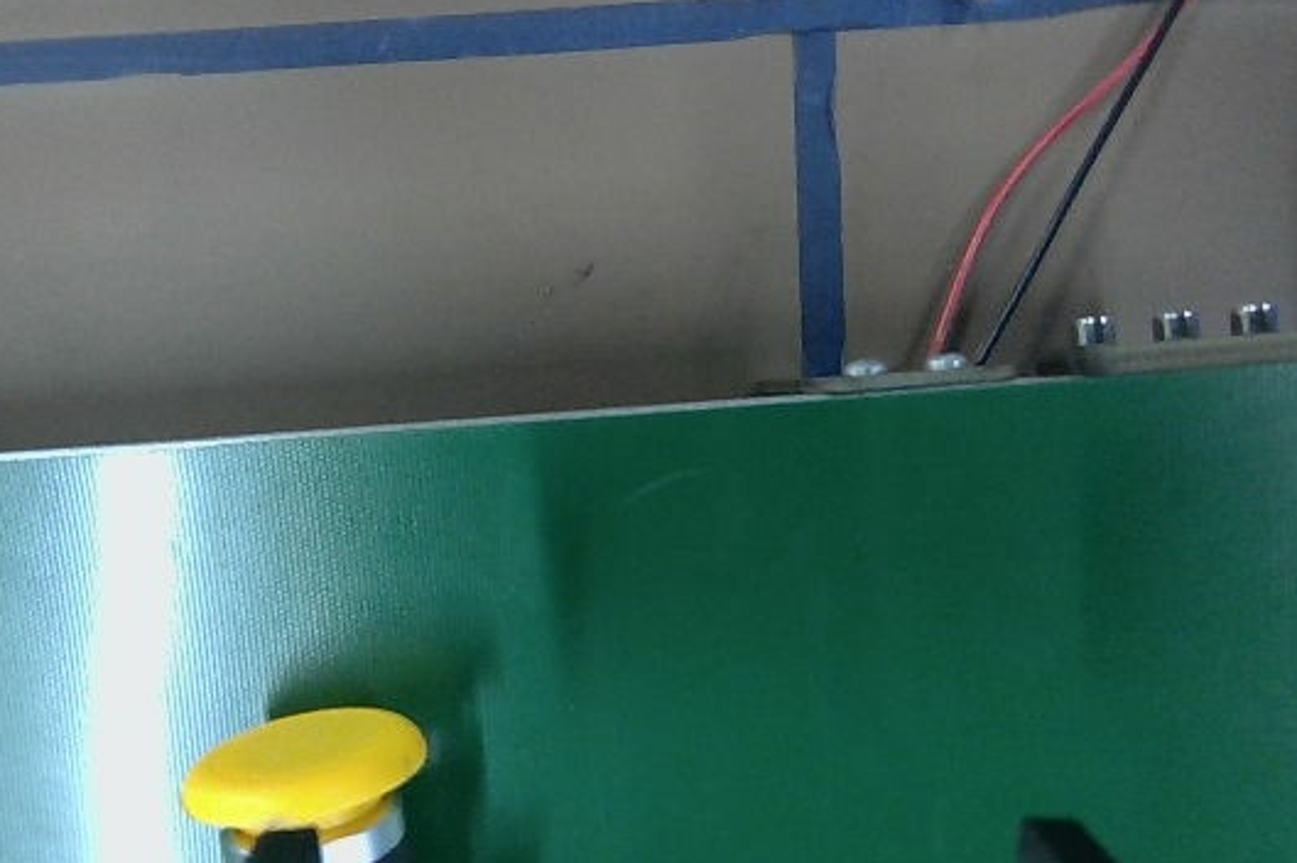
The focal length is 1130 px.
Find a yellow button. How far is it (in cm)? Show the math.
Location: (319, 768)
Edge pixels: (188, 778), (423, 764)
Span in pixels = sqrt((423 - 188)^2 + (778 - 764)^2) = 235 px
True span: about 4.0 cm
Depth = focal length * true span / span in pixels = 1130 * 4.0 / 235 = 19.2 cm
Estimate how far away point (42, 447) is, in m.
0.275
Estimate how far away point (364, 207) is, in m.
0.270
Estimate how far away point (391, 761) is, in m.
0.196
